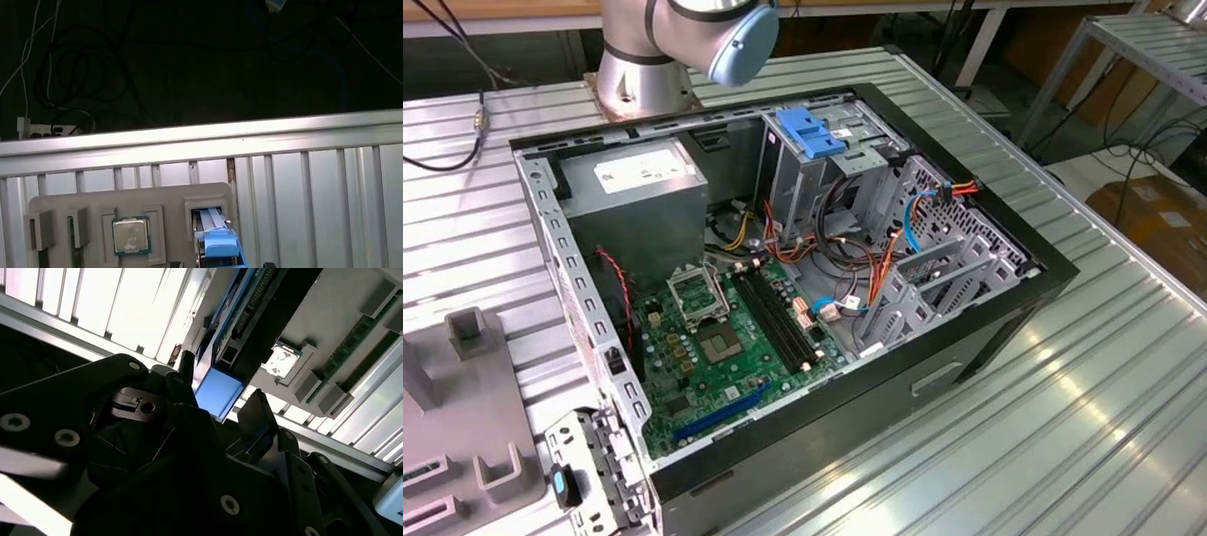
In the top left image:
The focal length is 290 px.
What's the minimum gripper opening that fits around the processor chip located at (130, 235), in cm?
My estimate is 3.5 centimeters.
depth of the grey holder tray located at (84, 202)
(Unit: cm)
The grey holder tray located at (84, 202) sits about 28.8 centimeters away.
